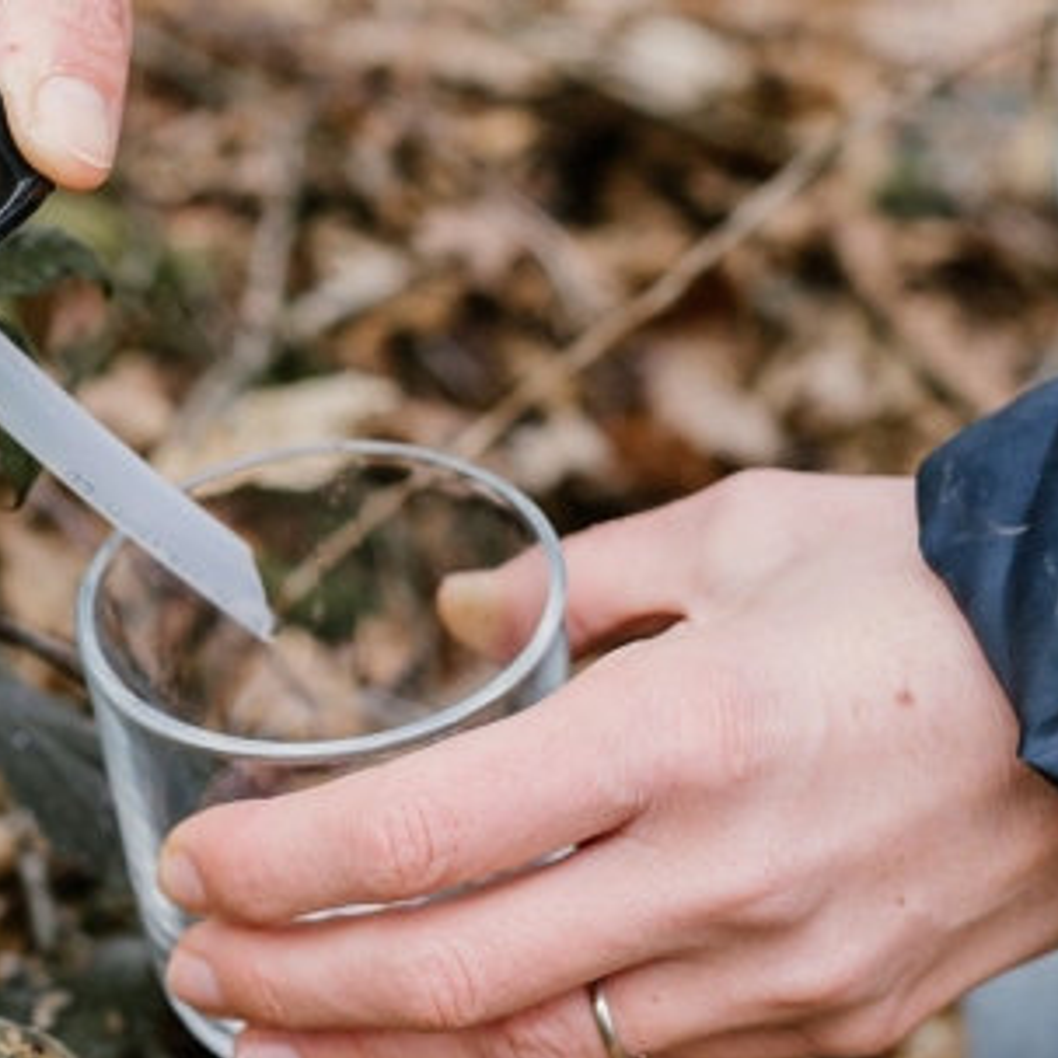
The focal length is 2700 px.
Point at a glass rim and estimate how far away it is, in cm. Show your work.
Location: (357, 741)
Edge pixels: (89, 675), (563, 570)
Size in pixels = √((563 − 89)² + (675 − 570)²) = 485 px
Physical size ≈ 6.5 cm
Depth = focal length × physical size ÷ size in pixels = 2700 × 6.5 ÷ 485 = 36.2 cm
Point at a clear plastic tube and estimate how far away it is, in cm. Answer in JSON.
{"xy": [89, 459], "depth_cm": 36.1}
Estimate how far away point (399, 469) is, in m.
0.40
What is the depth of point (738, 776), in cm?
35.2
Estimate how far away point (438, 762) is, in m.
0.35
